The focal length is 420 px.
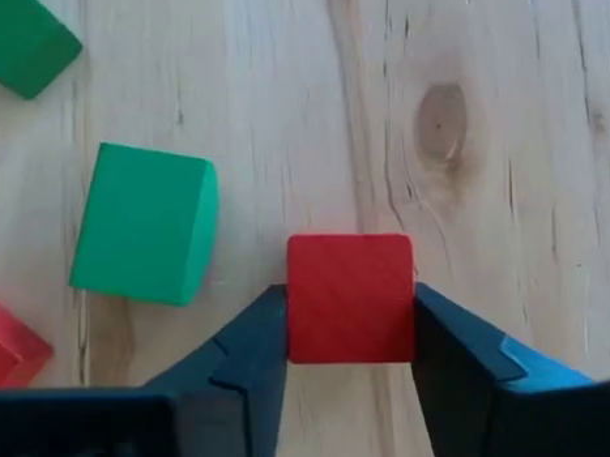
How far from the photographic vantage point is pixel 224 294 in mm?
127

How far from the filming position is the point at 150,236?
0.108m

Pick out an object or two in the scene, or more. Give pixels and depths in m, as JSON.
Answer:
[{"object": "small red cube", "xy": [350, 297], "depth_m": 0.098}, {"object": "green half-round block", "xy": [144, 225], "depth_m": 0.108}]

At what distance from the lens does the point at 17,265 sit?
12.7 centimetres

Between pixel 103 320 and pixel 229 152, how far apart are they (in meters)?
0.063

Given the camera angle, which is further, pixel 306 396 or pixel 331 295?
pixel 306 396

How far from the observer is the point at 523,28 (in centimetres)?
13.8

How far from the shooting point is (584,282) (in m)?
0.129

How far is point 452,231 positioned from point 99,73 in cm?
12.1

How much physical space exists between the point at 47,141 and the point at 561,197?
16.1 centimetres

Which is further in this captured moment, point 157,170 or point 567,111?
point 567,111

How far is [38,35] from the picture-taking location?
0.400 ft

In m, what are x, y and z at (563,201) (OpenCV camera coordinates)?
(0.081, -0.008, 0.132)

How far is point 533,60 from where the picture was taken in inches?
5.39

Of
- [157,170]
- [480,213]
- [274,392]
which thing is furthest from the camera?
[480,213]

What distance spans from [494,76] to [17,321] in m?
0.164

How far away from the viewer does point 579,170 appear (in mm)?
133

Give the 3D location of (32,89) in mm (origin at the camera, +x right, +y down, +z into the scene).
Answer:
(-83, -42, 129)
